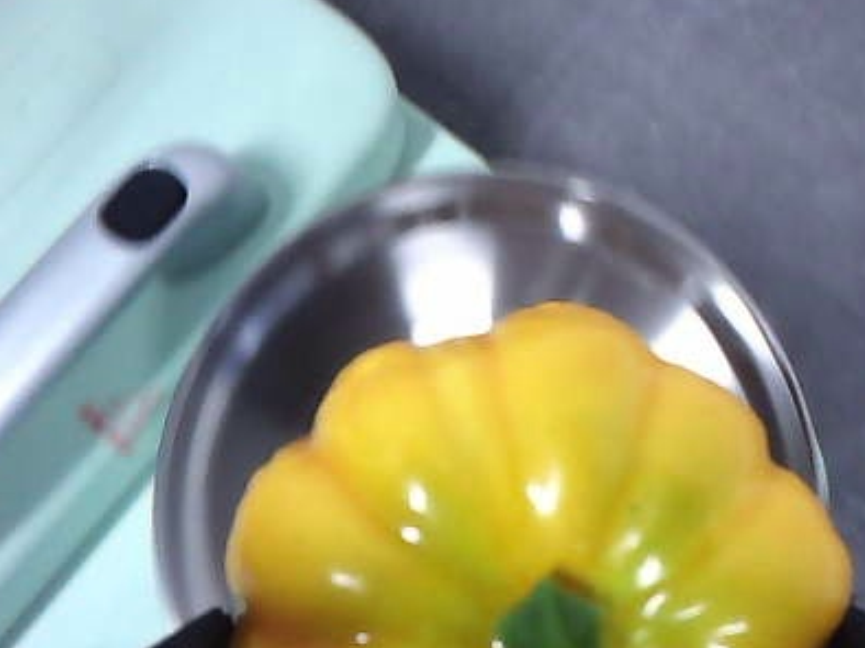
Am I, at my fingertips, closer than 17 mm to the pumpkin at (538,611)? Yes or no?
no

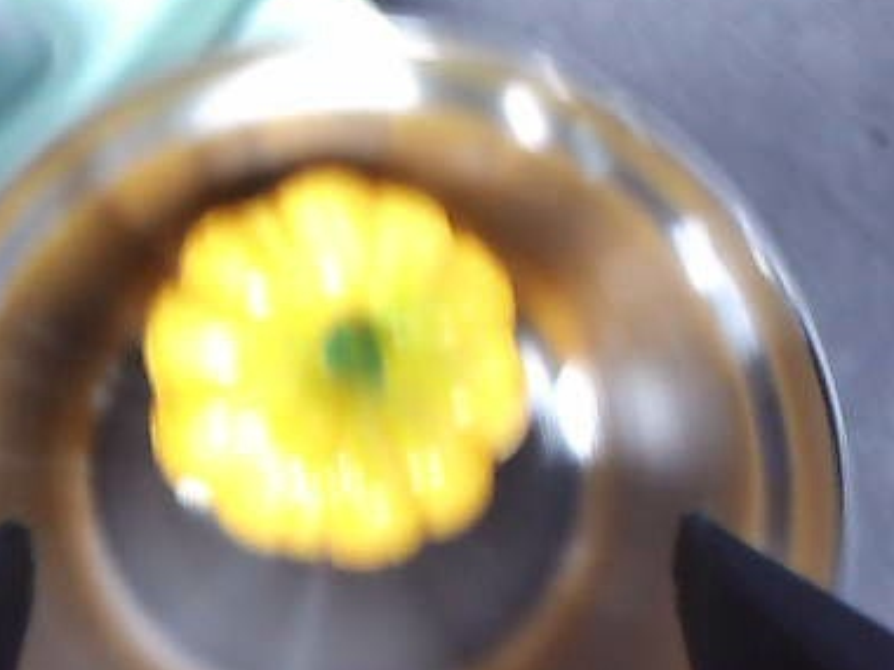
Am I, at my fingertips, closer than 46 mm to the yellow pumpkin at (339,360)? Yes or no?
no

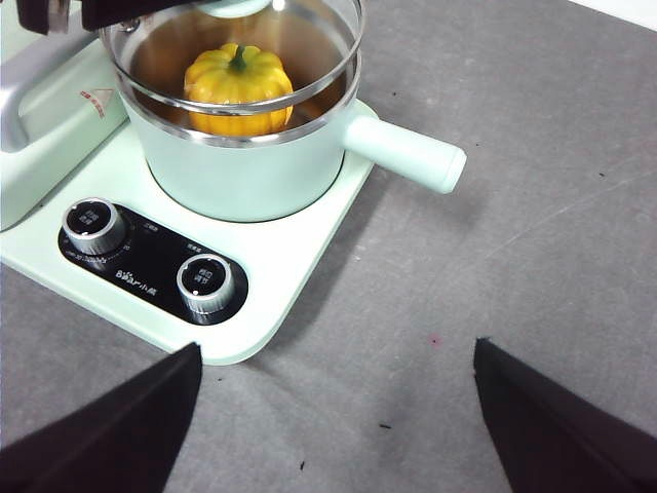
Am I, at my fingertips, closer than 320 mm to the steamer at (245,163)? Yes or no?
yes

